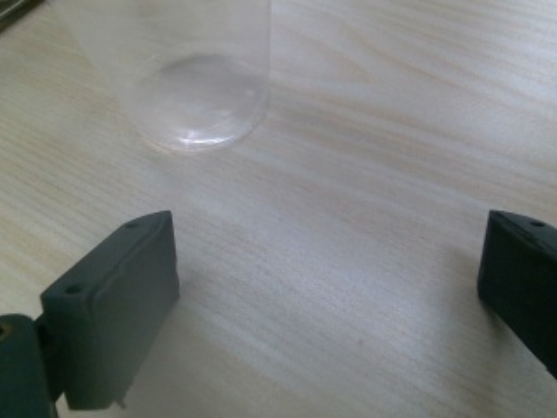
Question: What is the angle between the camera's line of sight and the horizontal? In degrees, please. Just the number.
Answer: 62

